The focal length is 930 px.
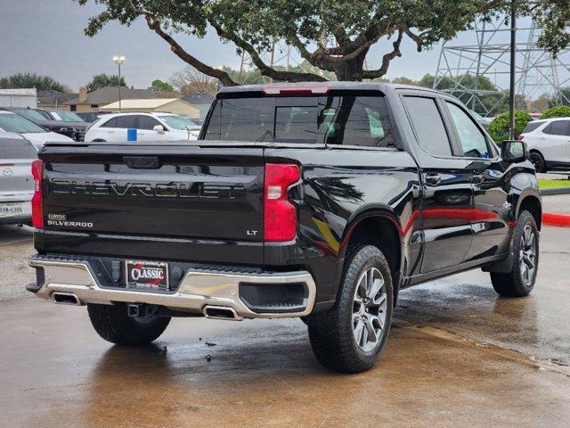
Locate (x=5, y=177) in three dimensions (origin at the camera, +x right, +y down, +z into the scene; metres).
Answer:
(-3.60, -0.47, 11.96)

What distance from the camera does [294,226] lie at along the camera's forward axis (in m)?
5.36

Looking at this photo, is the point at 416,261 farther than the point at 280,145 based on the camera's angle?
Yes

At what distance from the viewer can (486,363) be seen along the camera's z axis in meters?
6.46

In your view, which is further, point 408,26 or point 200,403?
point 408,26

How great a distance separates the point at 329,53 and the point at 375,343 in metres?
22.7

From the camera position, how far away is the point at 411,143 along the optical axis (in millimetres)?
6887

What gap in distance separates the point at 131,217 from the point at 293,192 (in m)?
1.07

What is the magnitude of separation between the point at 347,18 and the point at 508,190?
18.9 meters

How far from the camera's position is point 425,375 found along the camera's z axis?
240 inches

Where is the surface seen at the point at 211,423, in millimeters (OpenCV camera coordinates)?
(-403, 1145, 5082)

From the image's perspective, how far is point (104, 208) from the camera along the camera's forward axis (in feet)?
19.1

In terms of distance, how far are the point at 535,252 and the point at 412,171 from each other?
9.25 feet

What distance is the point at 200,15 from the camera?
92.0 feet

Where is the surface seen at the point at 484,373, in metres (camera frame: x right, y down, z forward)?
(1.33, 1.06, 6.19)

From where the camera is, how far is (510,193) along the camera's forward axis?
8.41 meters

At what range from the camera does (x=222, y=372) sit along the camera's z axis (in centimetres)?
618

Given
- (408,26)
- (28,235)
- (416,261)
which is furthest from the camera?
(408,26)

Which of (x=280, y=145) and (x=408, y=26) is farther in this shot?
(x=408, y=26)

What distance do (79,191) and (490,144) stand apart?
3.94 m

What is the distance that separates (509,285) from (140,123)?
69.3 feet

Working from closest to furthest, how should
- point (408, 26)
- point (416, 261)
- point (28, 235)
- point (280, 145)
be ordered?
point (280, 145) < point (416, 261) < point (28, 235) < point (408, 26)

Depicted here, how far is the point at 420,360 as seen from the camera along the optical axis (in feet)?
21.4
